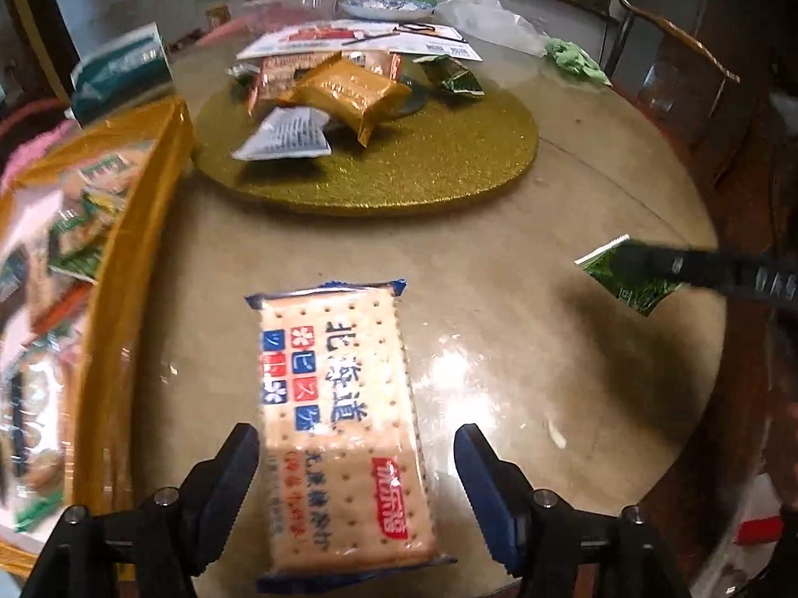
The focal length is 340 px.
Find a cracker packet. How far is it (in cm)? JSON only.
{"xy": [336, 420], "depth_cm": 11.2}
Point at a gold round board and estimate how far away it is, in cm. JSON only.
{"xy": [387, 163], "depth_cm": 21.1}
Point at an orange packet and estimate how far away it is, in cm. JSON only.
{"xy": [352, 94], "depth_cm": 18.8}
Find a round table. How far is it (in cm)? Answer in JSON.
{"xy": [525, 364], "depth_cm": 17.1}
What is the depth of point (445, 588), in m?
0.127
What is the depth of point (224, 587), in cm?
12.8
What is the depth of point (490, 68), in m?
0.320
